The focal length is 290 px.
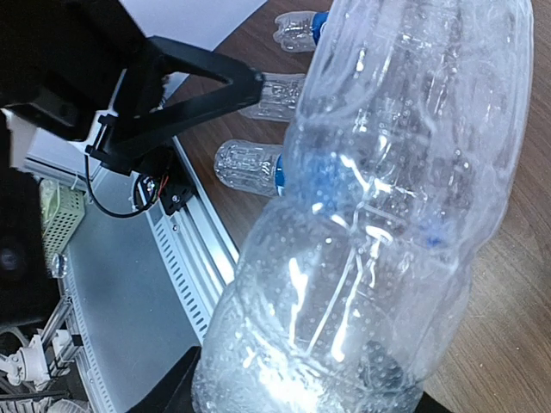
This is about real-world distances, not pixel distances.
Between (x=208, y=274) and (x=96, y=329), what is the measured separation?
1.197 ft

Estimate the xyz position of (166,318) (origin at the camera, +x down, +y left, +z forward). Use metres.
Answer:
(0.180, 0.179, 0.414)

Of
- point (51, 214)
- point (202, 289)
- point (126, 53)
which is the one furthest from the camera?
point (51, 214)

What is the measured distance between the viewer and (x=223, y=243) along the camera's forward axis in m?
0.396

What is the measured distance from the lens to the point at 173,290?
0.419m

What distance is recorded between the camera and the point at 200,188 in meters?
0.441

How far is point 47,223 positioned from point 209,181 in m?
0.480

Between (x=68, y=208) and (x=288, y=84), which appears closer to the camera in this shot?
(x=288, y=84)

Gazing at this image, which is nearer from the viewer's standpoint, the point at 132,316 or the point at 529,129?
the point at 529,129

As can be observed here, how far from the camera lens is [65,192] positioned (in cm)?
58.4

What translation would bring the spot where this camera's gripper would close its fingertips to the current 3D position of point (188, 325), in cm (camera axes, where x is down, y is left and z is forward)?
(12.4, 13.7, 29.9)

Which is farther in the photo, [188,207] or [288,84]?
[188,207]

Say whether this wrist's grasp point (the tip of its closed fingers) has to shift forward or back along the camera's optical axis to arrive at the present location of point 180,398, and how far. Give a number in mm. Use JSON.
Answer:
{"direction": "back", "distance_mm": 33}

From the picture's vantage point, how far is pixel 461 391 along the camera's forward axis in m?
0.215

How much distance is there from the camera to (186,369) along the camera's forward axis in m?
0.072

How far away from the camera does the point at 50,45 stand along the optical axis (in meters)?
0.088

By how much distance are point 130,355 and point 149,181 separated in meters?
0.331

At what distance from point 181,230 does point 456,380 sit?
1.378 ft

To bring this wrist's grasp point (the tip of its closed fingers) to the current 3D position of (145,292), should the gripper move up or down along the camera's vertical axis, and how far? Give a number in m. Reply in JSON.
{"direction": "down", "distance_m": 0.097}

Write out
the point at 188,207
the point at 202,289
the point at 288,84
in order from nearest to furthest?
the point at 288,84 < the point at 202,289 < the point at 188,207

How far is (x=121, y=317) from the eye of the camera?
471 mm

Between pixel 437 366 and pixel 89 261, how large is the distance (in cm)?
68.7

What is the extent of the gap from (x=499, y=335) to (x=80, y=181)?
0.842m

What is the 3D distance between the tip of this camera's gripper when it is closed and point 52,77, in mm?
154

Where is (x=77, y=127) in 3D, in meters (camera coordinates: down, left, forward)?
(-0.039, 0.101, 0.119)

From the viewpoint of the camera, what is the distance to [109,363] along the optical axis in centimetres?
46.9

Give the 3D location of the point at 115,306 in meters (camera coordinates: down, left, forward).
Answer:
(0.200, 0.322, 0.488)
